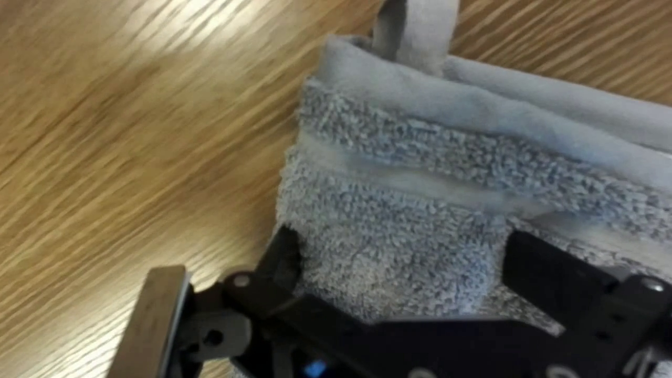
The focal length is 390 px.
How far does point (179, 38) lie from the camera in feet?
0.42

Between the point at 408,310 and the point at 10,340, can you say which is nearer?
the point at 408,310

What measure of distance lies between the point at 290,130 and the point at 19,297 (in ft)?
0.48

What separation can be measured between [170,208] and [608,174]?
0.16 metres

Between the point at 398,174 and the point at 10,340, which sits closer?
the point at 398,174

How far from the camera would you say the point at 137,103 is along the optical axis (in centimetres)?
13.6

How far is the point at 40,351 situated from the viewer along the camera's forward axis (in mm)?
181

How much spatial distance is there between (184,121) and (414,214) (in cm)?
8.9

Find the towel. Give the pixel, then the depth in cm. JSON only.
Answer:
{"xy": [447, 142], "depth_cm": 13.0}

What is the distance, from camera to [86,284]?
0.17m

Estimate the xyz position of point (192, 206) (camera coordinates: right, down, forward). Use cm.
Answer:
(-5.7, 0.6, 15.0)

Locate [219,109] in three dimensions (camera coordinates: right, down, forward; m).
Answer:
(-0.042, -0.029, 0.136)

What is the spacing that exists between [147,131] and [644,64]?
0.17 meters

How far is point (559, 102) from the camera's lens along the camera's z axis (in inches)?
5.03

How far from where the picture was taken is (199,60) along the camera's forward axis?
130 mm

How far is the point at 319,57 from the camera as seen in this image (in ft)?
0.42

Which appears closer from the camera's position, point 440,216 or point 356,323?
point 356,323

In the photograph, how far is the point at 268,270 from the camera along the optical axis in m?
0.12
